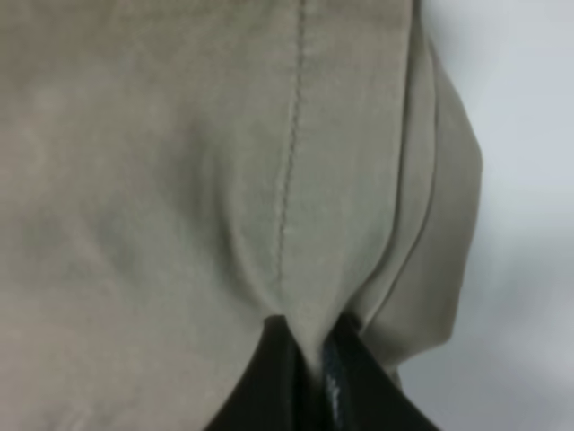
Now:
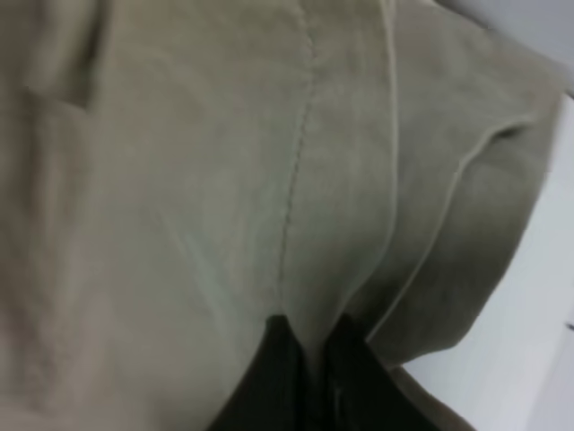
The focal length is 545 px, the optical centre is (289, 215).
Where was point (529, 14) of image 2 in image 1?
out of view
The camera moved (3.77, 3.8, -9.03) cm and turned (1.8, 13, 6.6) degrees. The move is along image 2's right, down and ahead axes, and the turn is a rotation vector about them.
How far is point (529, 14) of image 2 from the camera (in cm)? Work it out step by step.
In image 1: out of view, so can't triangulate
Estimated depth ≈ 38.5 cm
